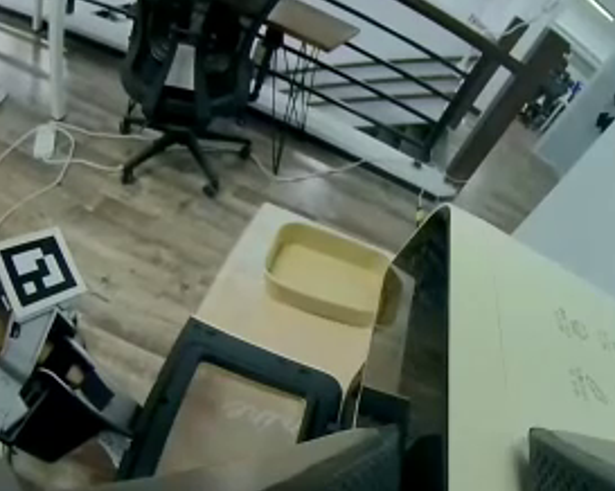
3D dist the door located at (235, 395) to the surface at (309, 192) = 1.53 m
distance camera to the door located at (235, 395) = 0.36 m
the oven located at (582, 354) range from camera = 0.11 m
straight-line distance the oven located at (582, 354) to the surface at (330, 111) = 2.43 m
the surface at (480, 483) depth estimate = 0.07 m
